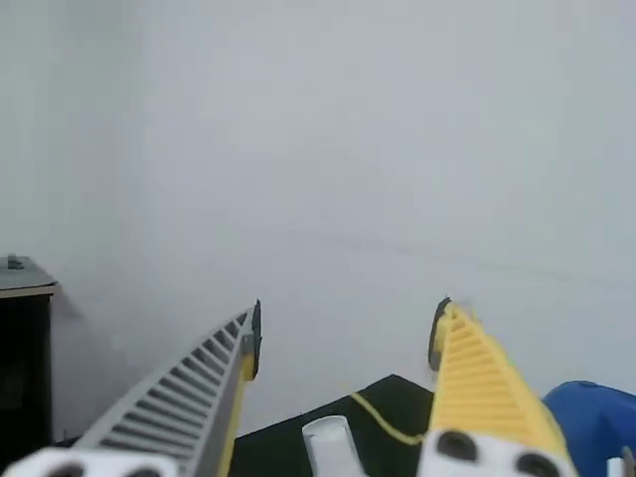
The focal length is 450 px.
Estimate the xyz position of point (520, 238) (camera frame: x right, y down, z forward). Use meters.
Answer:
(0.335, 0.010, 0.711)

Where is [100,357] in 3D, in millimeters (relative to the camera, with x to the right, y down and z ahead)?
(-669, 406, 1475)

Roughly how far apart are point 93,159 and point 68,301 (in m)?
0.502

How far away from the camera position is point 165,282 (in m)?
1.267

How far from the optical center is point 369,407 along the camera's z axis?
29.75 inches

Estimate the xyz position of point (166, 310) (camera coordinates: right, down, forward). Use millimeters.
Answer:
(-396, 220, 1277)

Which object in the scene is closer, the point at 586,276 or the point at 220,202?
the point at 586,276

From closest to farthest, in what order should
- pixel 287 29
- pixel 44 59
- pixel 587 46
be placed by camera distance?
1. pixel 587 46
2. pixel 287 29
3. pixel 44 59

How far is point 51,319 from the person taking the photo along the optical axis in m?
1.587

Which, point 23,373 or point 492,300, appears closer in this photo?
point 492,300

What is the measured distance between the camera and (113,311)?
141.3 centimetres

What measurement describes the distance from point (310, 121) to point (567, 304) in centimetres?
57.9

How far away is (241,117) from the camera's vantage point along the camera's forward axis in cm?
105.9

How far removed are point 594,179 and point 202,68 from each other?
882 mm

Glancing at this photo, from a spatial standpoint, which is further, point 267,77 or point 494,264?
point 267,77

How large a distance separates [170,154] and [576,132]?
0.941 metres

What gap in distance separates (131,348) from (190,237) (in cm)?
45.4

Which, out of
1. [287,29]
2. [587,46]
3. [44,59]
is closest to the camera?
[587,46]

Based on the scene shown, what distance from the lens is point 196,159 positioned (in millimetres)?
1159

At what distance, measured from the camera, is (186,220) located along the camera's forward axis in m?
1.195

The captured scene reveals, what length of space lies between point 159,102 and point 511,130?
896 mm

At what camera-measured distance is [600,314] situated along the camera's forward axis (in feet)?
2.100

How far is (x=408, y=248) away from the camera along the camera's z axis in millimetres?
838
